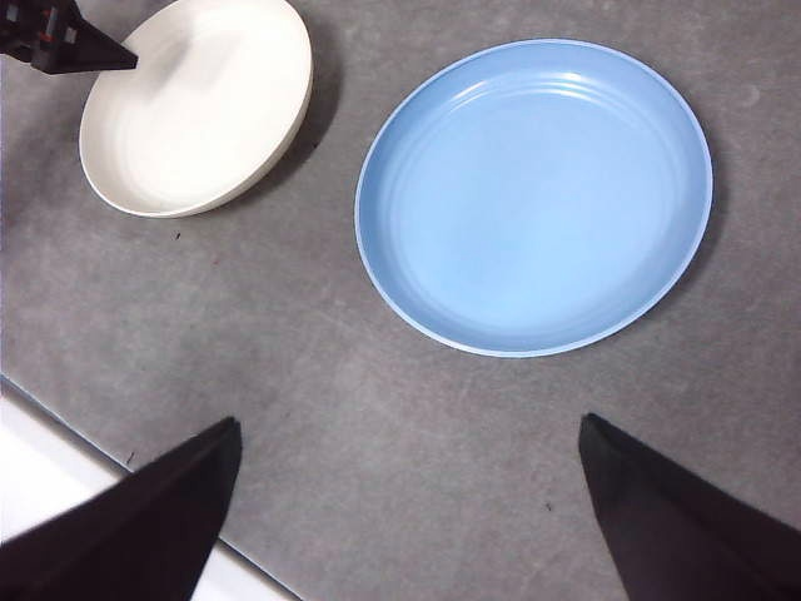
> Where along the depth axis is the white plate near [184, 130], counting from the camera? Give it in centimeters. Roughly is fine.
44
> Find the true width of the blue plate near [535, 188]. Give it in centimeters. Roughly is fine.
20
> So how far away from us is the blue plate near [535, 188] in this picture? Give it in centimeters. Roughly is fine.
35
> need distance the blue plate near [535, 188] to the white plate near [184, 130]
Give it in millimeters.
279
